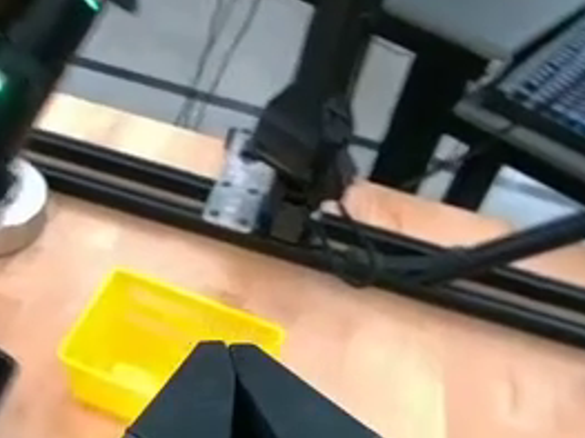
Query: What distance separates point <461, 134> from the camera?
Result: I'd estimate 95.1 cm.
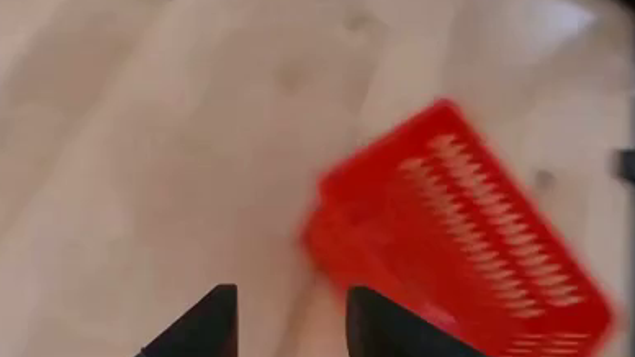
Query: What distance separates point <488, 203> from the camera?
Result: I'd estimate 31.6 cm.
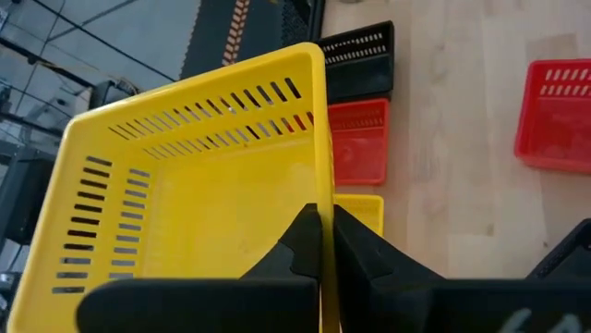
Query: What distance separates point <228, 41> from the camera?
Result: I'd estimate 202.1 cm.
